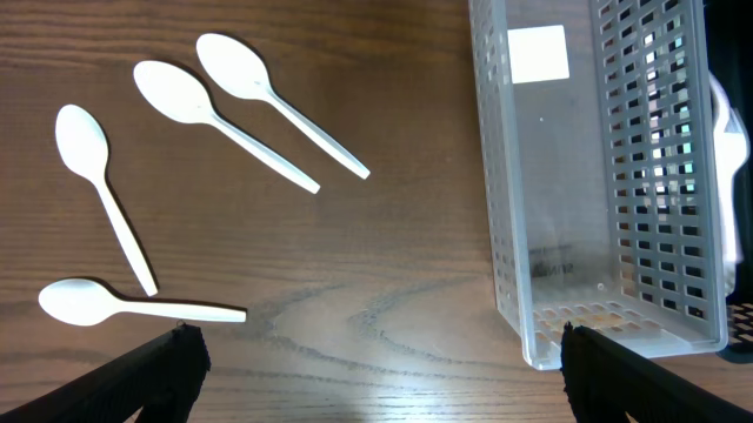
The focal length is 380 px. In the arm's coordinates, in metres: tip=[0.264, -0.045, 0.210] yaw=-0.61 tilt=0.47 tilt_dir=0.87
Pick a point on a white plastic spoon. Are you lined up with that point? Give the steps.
White plastic spoon: pixel (77, 300)
Going straight down, the gripper lands at: (365, 255)
Gap right in the picture ≈ -0.234 m
Gap up in the picture ≈ -0.038 m
Picture right, in the arm's axes = (cos(yaw), sin(yaw)) = (cos(-0.61), sin(-0.61)) = (0.820, -0.573)
Picture up, in the arm's axes = (-sin(yaw), cos(yaw)) = (0.573, 0.820)
Move = gap right × picture right + gap up × picture up = -0.234 × (0.820, -0.573) + (-0.038) × (0.573, 0.820) = (-0.214, 0.103) m
New position = tip + move = (0.264, -0.045) + (-0.214, 0.103) = (0.050, 0.058) m
Distance to move = √((-0.214)² + 0.103²) = 0.237 m
Lined up (within 0.02 m)? 0.237 ≥ 0.02, so no
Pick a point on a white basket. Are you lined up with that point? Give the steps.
White basket: pixel (597, 135)
Going straight down, the gripper lands at: (365, 255)
Gap right in the picture ≈ 0.196 m
Gap up in the picture ≈ 0.103 m
Picture right, in the arm's axes = (cos(yaw), sin(yaw)) = (cos(-0.61), sin(-0.61)) = (0.820, -0.573)
Picture up, in the arm's axes = (-sin(yaw), cos(yaw)) = (0.573, 0.820)
Move = gap right × picture right + gap up × picture up = 0.196 × (0.820, -0.573) + 0.103 × (0.573, 0.820) = (0.220, -0.028) m
New position = tip + move = (0.264, -0.045) + (0.220, -0.028) = (0.484, -0.073) m
Distance to move = √(0.220² + (-0.028)²) = 0.222 m
Lined up (within 0.02 m)? 0.222 ≥ 0.02, so no
